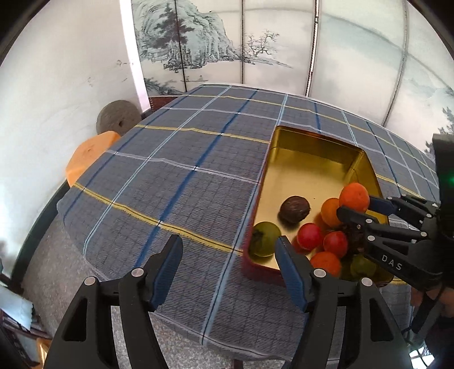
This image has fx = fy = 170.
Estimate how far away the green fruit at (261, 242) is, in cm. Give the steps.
Real span ≈ 3.7 cm
Endpoints: (257, 256), (270, 222)
Apparent span = √((270 − 257)² + (256 − 222)²) = 36 px
Depth = focal length × real span / apparent span = 170 × 3.7 / 36 = 17.5 cm
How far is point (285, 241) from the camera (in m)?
0.101
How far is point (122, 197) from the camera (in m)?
0.244
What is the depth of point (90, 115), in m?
1.018
